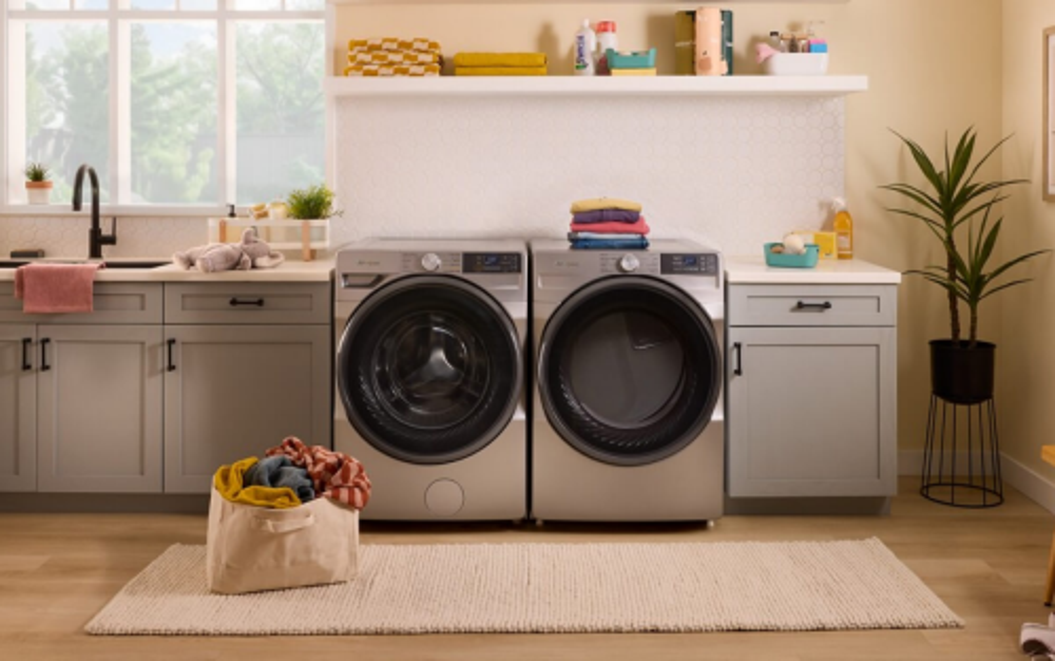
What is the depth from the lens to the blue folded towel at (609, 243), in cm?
430.3
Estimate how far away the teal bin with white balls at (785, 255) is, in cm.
450.4
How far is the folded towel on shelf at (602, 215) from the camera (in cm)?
439.5
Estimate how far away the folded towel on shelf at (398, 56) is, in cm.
475.4
